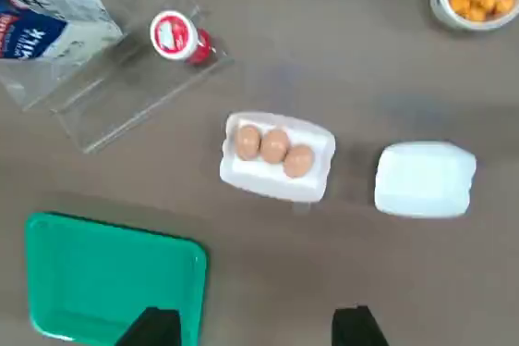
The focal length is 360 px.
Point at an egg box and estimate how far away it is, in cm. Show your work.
Pixel: (263, 179)
Edges: (222, 145), (330, 167)
Size in the image = sqrt((330 - 222)**2 + (167 - 145)**2) = 110 px
Actual size ~ 17.8 cm
Distance = focal length * actual size / size in the image = 360 * 17.8 / 110 = 58.3 cm
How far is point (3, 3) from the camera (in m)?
0.32
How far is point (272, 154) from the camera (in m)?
0.55
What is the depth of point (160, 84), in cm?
57.6
